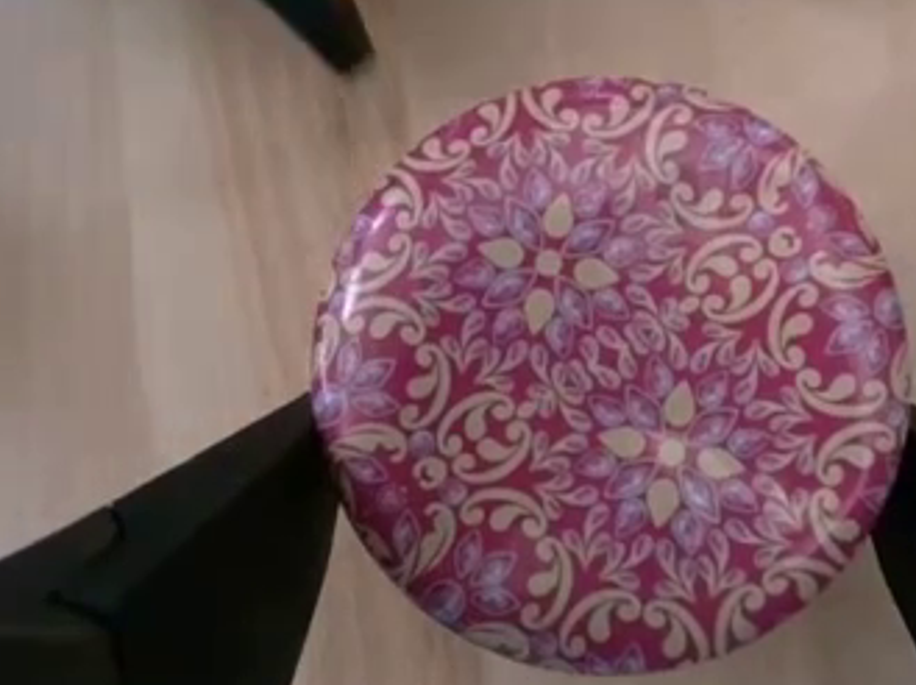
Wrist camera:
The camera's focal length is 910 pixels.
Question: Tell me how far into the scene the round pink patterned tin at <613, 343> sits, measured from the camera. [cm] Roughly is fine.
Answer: 9 cm or so.

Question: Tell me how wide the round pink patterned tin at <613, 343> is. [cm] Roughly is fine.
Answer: Maybe 6 cm.

